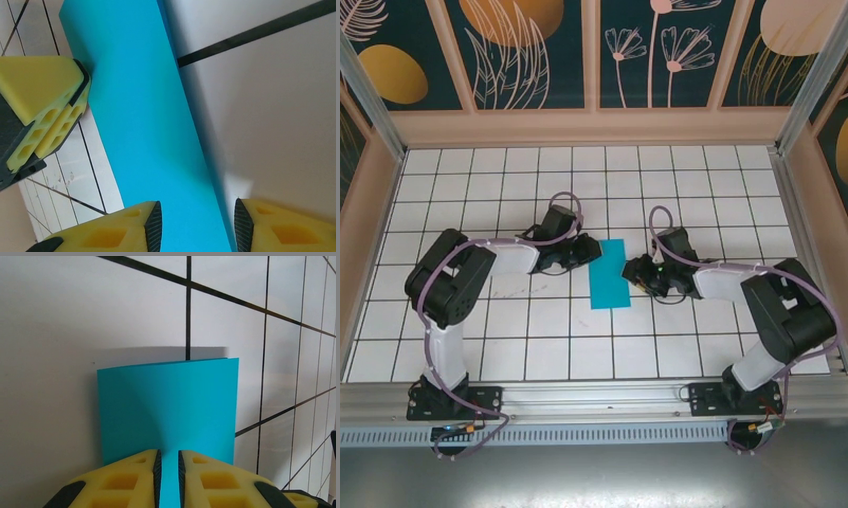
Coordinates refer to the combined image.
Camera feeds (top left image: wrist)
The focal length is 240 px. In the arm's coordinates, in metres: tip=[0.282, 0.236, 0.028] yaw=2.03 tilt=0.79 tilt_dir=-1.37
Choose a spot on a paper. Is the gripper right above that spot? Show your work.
Paper: at (139, 115)
Spot straight below the gripper: (224, 194)
Gap right in the image ≈ -0.052 m
Gap up in the image ≈ 0.029 m
Image right, in the arm's axes = (cos(yaw), sin(yaw)) = (cos(2.03), sin(2.03)) = (-0.443, 0.896)
Image up, in the arm's axes = (-sin(yaw), cos(yaw)) = (-0.896, -0.443)
Move = gap right · image right + gap up · image up = -0.052 · (-0.443, 0.896) + 0.029 · (-0.896, -0.443) = (-0.003, -0.059) m
Goal = tip + move = (0.282, 0.236) + (-0.003, -0.059) = (0.279, 0.177) m
Distance to move = √((-0.003)² + (-0.059)²) = 0.059 m
Lined up (within 0.02 m)? 0.059 ≥ 0.02, so no
